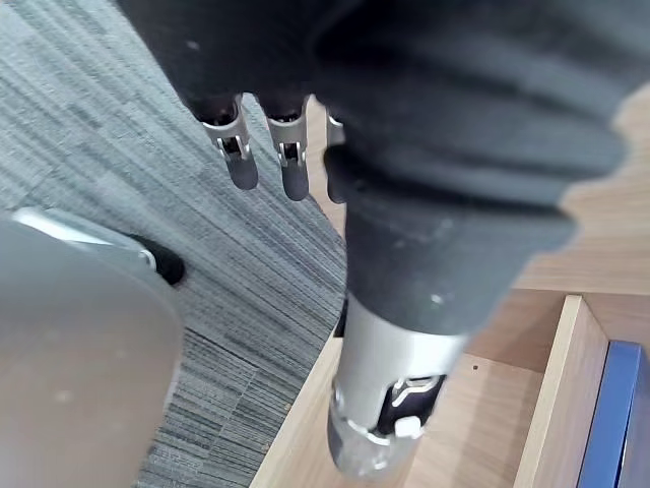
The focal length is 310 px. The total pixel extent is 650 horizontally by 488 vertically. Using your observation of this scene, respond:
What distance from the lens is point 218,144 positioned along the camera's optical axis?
0.512 feet

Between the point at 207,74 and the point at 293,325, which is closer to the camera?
the point at 207,74

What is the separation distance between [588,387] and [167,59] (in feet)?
1.82

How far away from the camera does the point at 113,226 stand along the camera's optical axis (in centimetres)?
49.8

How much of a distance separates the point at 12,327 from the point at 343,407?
0.446 ft

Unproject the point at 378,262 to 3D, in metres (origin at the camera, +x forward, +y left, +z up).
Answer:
(0.062, -0.009, -0.002)

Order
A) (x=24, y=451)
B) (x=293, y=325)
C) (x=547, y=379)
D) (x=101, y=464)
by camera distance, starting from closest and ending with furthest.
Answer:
(x=24, y=451) < (x=101, y=464) < (x=547, y=379) < (x=293, y=325)

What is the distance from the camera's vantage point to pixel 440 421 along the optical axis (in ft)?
2.56

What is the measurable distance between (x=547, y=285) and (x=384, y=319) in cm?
46.2

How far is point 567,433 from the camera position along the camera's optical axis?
0.37 meters

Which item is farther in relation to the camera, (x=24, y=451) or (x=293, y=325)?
(x=293, y=325)

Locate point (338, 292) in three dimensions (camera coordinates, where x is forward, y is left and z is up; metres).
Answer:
(0.756, -0.012, -0.095)

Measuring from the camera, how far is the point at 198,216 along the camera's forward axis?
57.5cm

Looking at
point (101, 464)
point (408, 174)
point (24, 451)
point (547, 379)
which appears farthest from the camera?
point (547, 379)

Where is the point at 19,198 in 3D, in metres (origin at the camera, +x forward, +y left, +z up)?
(0.435, 0.447, 0.078)

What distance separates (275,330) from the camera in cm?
65.7

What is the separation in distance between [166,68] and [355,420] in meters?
0.11

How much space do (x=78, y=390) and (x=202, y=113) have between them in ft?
0.43

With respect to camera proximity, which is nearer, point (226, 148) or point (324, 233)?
point (226, 148)

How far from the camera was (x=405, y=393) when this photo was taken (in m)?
0.09

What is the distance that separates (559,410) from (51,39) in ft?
2.85

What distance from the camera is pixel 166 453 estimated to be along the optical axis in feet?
1.75

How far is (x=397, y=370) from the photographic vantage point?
0.08 m
